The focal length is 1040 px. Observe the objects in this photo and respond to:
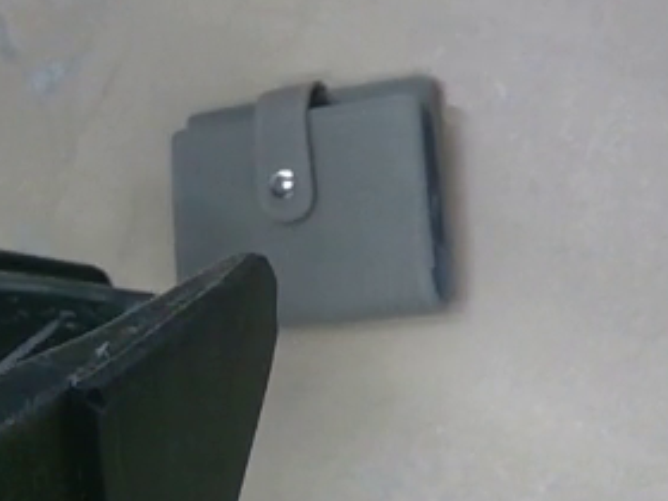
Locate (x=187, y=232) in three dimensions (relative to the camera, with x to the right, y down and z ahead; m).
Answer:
(-0.052, -0.007, 0.415)

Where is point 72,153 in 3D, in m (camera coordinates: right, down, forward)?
(-0.102, -0.040, 0.452)

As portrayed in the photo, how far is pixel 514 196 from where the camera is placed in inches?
13.53

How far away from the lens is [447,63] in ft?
1.171

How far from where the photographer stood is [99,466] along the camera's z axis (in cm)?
10.6

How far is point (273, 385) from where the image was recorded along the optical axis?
1.309ft

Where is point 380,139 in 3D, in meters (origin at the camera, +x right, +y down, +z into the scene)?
(0.017, -0.038, 0.364)

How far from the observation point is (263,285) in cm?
15.2

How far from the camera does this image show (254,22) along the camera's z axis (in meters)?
0.402

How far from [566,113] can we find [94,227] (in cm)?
20.5

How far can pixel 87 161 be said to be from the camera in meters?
0.448

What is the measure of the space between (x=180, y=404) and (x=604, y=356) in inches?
8.99

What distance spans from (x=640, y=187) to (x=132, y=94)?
21.3 centimetres

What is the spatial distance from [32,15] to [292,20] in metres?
0.130

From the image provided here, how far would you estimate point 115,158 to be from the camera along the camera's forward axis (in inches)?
17.30

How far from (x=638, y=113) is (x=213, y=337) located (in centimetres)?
22.2

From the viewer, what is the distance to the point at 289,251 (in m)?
0.388
